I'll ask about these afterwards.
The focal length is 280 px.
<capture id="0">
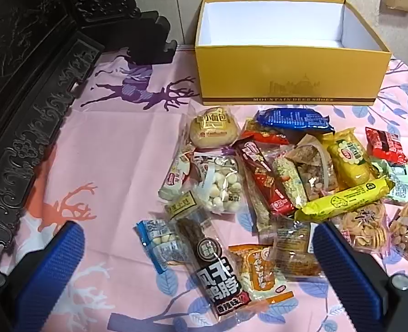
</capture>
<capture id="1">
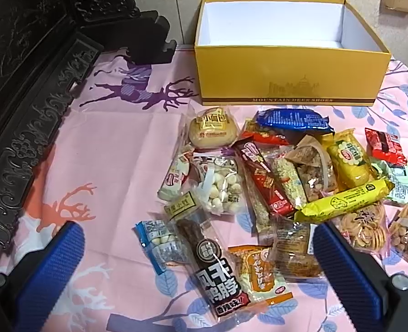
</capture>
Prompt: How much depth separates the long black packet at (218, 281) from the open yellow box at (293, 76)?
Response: About 13.3 centimetres

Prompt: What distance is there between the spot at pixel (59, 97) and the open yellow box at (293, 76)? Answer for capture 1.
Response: About 39.5 centimetres

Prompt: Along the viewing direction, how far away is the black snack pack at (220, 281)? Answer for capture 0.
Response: About 27.8 centimetres

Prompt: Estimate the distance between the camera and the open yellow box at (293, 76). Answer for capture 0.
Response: About 41.2 centimetres

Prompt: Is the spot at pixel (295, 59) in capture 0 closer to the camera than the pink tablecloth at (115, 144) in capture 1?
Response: Yes

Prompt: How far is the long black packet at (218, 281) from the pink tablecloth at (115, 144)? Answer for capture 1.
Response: About 28.1 centimetres

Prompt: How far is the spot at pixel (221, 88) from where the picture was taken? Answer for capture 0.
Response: About 44.9 centimetres

